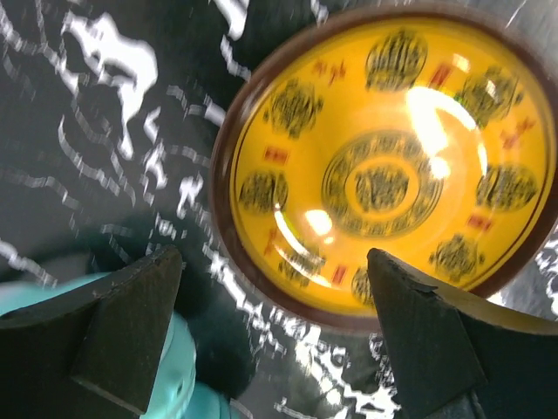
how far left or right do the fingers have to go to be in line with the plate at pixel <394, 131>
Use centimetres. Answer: Right: 5.1 centimetres
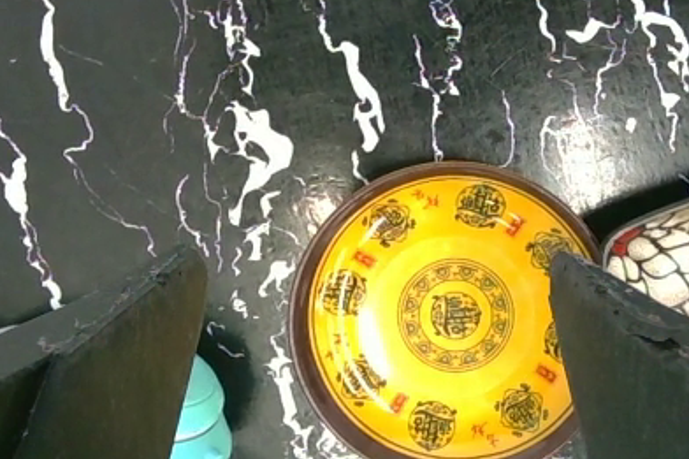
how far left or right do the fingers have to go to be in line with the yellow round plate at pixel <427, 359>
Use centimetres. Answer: Right: 2.0 centimetres
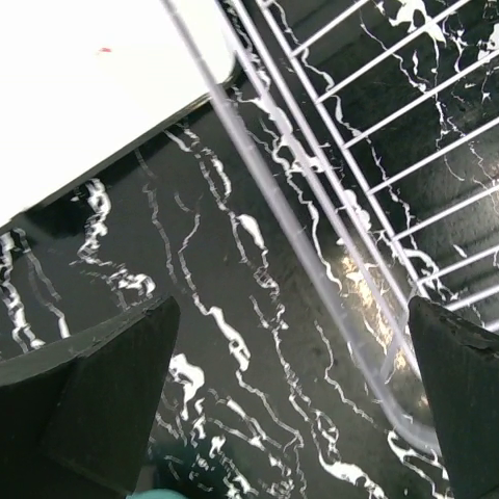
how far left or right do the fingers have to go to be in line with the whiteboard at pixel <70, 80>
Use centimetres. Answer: Left: 13.6 centimetres
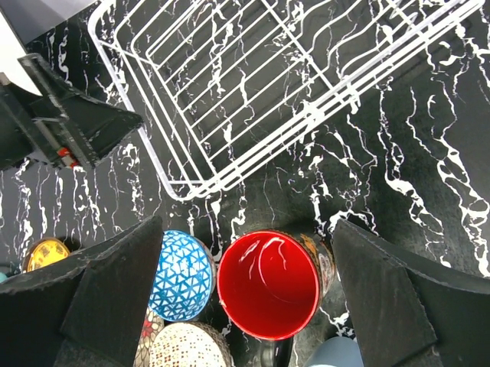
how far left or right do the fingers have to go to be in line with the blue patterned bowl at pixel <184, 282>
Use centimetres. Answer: Left: 8.2 centimetres
